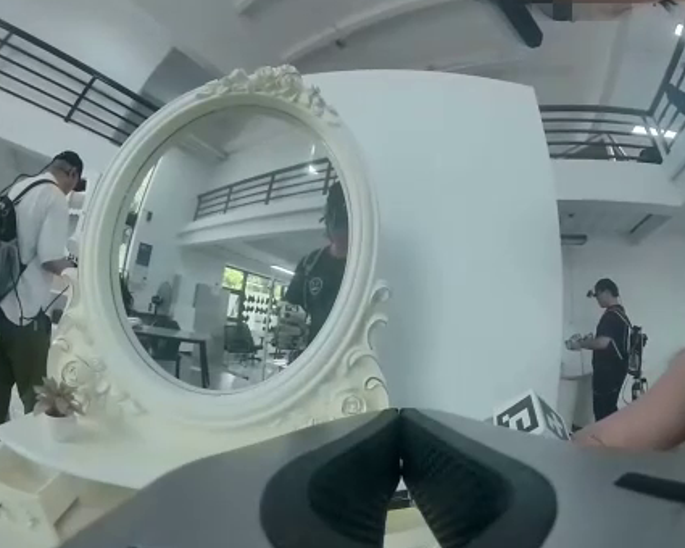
From the camera's point of view, which is nearer: point column 601, row 215 or point column 220, row 429? Answer in a sentence.

From the camera's viewpoint, the closer of point column 601, row 215 and point column 220, row 429 is point column 220, row 429.

Find the depth of point column 224, row 423. Answer in a sentence.

The z-distance from the camera to point column 224, row 423 is 35.8 cm.

From where this photo was taken, how far away is point column 581, row 239? Answer in a sentence.

Relative to the camera, point column 581, row 239 sits at a depth of 221.4 cm.

Does point column 315, row 97 sit beyond the 100 cm mark from the camera? Reply YES or NO.

NO

Tell me the distance from the camera to point column 552, row 300. Answer in a sentence.

The camera sees point column 552, row 300 at a depth of 50.7 cm.

